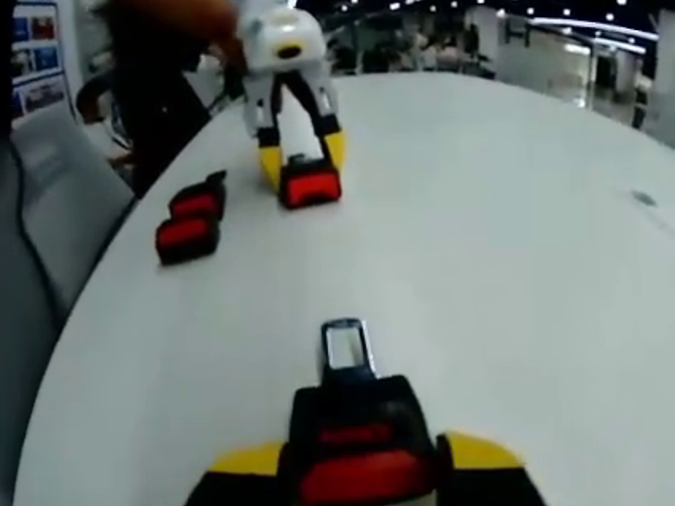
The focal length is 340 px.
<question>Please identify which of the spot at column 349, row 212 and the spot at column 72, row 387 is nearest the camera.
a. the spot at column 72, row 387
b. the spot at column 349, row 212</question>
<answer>a</answer>
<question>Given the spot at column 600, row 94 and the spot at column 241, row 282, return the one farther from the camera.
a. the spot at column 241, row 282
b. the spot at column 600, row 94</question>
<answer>b</answer>
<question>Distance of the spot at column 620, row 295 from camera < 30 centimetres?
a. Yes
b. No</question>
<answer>a</answer>
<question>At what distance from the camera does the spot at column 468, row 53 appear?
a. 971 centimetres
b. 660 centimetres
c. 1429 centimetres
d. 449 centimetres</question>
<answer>d</answer>
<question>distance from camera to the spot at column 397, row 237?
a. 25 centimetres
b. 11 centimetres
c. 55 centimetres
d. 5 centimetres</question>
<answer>a</answer>
